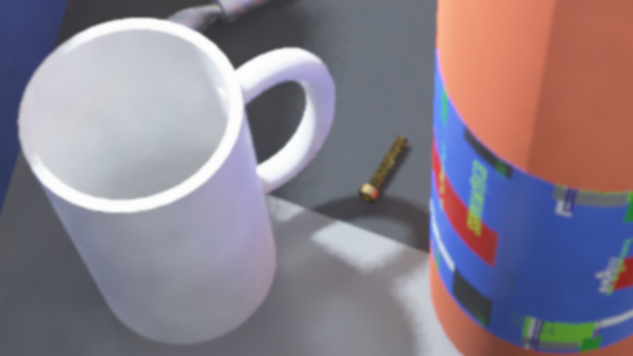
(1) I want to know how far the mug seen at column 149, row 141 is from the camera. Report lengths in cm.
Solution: 46.6 centimetres
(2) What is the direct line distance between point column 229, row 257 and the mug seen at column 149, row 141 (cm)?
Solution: 6.4 centimetres
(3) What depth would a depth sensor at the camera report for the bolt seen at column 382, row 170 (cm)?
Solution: 49.5 centimetres
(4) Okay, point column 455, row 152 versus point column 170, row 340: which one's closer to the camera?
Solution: point column 455, row 152
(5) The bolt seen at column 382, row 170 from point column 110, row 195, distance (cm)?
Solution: 10.4 centimetres
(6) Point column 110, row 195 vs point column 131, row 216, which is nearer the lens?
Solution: point column 131, row 216
